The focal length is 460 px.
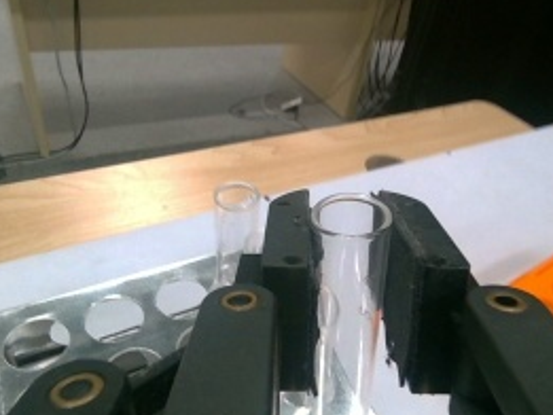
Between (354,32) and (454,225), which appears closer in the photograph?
(454,225)

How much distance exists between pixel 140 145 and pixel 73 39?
0.411 meters

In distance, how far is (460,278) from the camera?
76 mm

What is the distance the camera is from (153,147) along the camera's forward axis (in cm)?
163.0

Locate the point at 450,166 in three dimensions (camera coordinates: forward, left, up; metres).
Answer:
(0.414, -0.158, 0.037)

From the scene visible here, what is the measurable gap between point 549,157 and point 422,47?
96.8 cm

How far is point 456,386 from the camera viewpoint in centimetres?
7.9

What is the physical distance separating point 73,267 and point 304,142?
254mm

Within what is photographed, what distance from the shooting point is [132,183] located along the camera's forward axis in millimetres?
366

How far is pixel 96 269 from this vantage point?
0.266 metres

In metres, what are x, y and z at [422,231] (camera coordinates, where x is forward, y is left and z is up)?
(0.088, -0.028, -0.005)

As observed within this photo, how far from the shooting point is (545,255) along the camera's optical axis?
13.06 inches

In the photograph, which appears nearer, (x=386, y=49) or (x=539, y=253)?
(x=539, y=253)

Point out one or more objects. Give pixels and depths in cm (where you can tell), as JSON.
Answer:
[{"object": "clear glass test tube", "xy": [346, 320]}, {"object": "metal rack", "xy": [111, 325], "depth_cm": 15.3}]

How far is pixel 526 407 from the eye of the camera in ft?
0.168

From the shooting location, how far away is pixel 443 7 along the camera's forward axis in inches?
49.27

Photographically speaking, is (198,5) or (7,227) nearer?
(7,227)

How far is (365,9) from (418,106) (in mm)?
486
